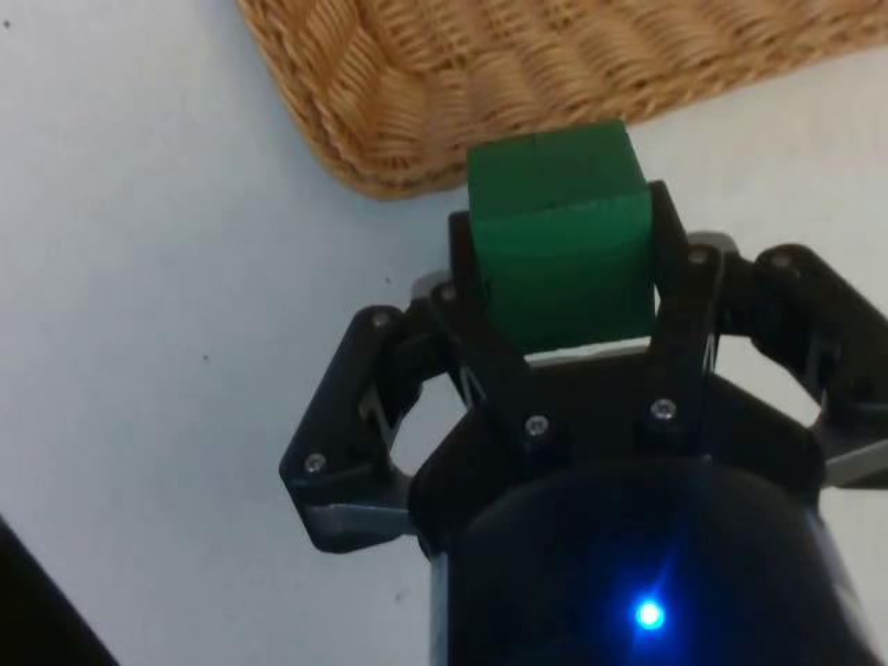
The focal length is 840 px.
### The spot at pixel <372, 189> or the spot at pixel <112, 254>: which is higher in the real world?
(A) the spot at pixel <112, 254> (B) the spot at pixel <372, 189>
(B) the spot at pixel <372, 189>

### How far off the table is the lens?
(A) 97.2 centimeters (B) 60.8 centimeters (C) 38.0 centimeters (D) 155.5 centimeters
(C) 38.0 centimeters

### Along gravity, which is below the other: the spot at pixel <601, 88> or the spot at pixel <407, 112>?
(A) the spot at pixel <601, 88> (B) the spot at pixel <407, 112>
(B) the spot at pixel <407, 112>

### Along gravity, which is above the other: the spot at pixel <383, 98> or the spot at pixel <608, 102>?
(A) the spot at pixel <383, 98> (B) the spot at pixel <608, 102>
(B) the spot at pixel <608, 102>

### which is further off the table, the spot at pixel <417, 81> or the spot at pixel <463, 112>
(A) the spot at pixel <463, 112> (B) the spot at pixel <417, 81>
(A) the spot at pixel <463, 112>

